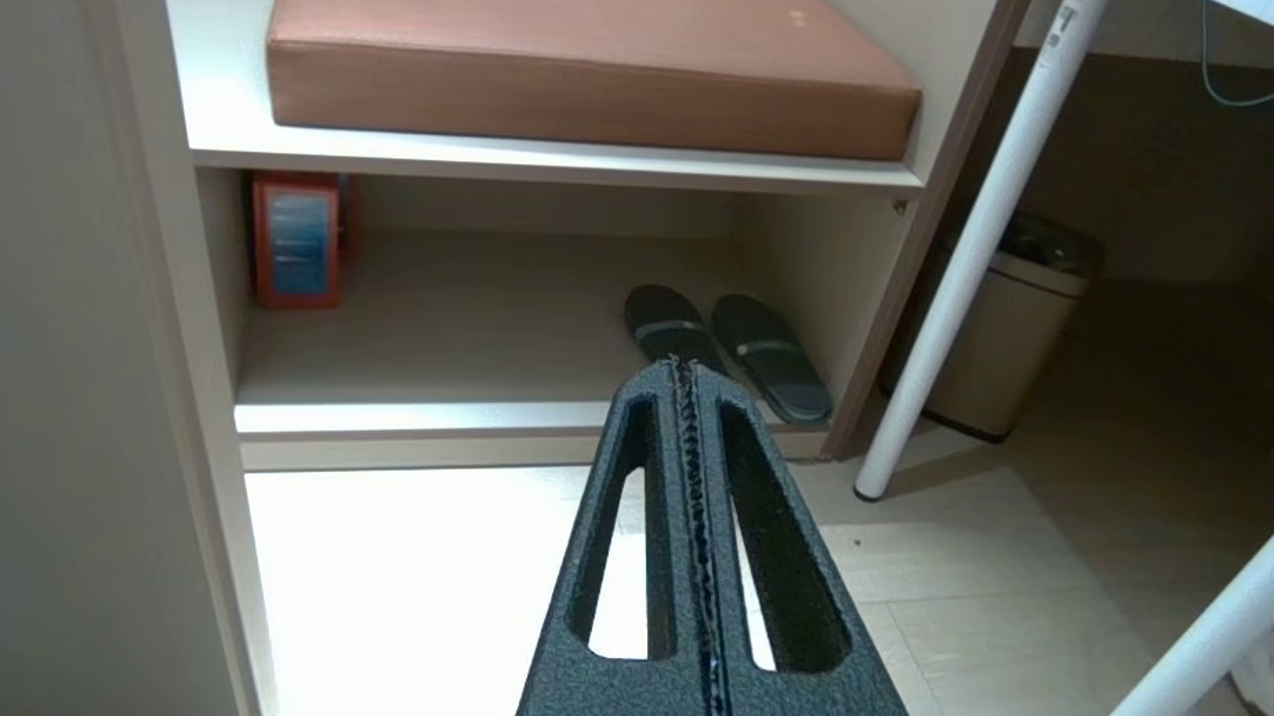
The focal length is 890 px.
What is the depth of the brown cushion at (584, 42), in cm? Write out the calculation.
Real size ~ 69.7 cm
Edges: (270, 24), (894, 61)
Apparent size = sqrt((894 - 270)**2 + (61 - 24)**2) = 625 px
Depth = focal length * real size / apparent size = 890 * 69.7 / 625 = 99.3 cm
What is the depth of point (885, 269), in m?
1.10
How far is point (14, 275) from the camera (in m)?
0.49
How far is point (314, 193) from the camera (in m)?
1.15
